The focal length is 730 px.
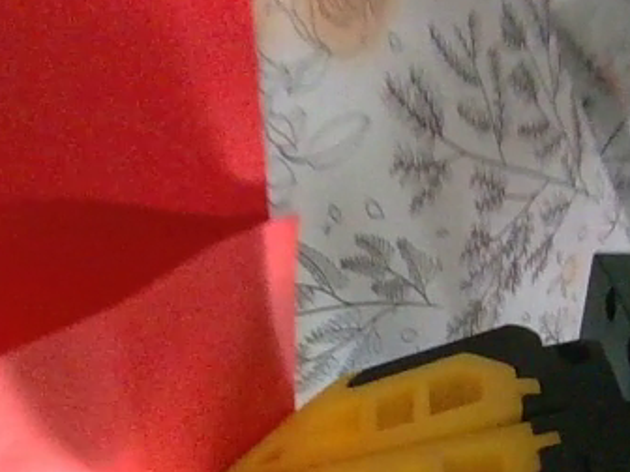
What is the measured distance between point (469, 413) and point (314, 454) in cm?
3.0

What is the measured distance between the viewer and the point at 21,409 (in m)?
0.105

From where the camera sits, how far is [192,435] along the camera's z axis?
0.134m

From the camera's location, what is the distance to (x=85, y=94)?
108 mm

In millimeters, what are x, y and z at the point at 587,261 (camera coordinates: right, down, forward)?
(92, 9, 260)

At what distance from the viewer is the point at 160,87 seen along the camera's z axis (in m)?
0.118

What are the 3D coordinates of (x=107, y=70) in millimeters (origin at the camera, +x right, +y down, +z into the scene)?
(-32, -26, 111)

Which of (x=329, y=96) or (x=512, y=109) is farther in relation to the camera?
(x=512, y=109)

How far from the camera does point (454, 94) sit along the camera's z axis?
0.610 feet

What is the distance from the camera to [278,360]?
149mm

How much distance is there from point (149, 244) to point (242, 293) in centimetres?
2.4

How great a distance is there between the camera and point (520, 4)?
7.96 inches

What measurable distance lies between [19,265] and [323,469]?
66 mm

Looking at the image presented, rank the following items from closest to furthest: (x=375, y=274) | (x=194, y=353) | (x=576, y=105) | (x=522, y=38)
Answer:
(x=194, y=353) → (x=375, y=274) → (x=522, y=38) → (x=576, y=105)

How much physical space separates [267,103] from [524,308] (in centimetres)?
12.5

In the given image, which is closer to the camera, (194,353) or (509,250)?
(194,353)

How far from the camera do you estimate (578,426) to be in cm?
12.0

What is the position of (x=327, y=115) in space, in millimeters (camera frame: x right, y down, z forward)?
(2, -25, 153)

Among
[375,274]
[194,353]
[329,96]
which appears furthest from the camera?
[375,274]

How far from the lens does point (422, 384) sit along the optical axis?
14.3cm

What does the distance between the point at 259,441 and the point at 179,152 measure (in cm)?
6.3
